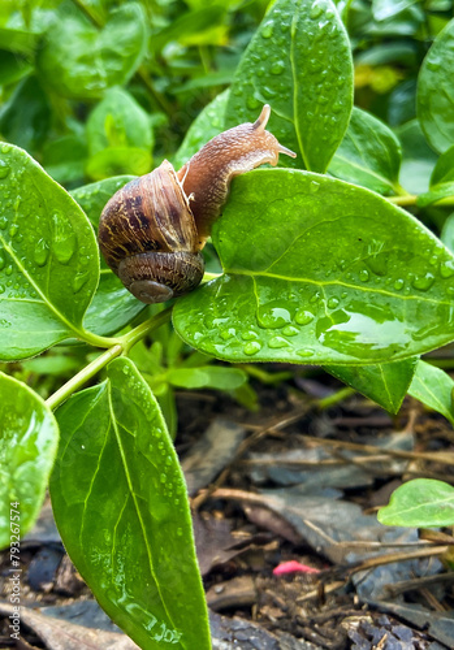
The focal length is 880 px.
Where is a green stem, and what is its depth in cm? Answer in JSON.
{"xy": [107, 356], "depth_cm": 20.8}
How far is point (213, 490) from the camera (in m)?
0.286
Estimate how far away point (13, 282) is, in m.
0.207
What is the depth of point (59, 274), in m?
0.205
